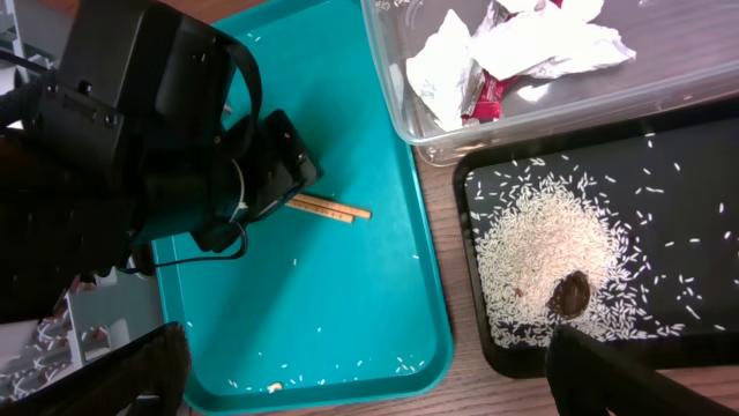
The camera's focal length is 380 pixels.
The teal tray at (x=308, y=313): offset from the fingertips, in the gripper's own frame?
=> Move 6.0 cm to the left, 18.8 cm down and 23.1 cm forward.
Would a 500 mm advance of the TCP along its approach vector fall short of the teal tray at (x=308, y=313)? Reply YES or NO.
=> NO
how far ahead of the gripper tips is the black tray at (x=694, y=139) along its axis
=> Approx. 22.6 cm.
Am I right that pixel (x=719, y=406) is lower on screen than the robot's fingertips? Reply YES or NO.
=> YES.
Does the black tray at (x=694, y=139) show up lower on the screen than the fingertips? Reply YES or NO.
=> NO.
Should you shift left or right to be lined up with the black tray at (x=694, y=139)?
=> Right for the black tray at (x=694, y=139).
